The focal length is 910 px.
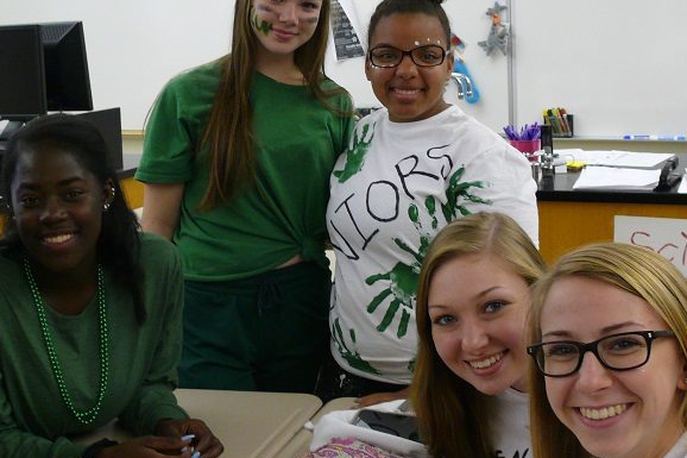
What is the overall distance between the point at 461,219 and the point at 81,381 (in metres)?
0.69

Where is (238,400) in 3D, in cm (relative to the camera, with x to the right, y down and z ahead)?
(-21, 34, 179)

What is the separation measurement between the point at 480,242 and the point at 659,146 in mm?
2847

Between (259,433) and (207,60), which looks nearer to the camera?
(259,433)

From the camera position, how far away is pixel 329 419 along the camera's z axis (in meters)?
1.46

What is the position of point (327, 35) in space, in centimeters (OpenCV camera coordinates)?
(-3, -41, 194)

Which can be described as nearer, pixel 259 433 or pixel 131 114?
pixel 259 433

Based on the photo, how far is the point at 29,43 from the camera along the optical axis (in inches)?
134

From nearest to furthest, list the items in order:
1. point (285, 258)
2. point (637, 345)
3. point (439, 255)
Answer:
point (637, 345)
point (439, 255)
point (285, 258)

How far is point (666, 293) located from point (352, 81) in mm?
3414

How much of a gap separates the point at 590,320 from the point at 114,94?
4128 millimetres

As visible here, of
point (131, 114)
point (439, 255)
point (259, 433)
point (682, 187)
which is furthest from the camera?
point (131, 114)

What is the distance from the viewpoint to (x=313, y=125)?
190cm

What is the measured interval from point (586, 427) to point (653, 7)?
3190 millimetres

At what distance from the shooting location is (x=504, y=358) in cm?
132

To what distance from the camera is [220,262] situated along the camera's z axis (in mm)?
1902

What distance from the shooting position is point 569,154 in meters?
3.38

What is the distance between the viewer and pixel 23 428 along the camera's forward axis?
4.87ft

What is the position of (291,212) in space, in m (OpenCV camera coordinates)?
(-0.11, -0.03, 1.89)

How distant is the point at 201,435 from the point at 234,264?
1.56ft

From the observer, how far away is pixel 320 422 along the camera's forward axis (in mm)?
1473

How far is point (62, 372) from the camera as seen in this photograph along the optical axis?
1.48 meters

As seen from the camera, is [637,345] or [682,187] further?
[682,187]
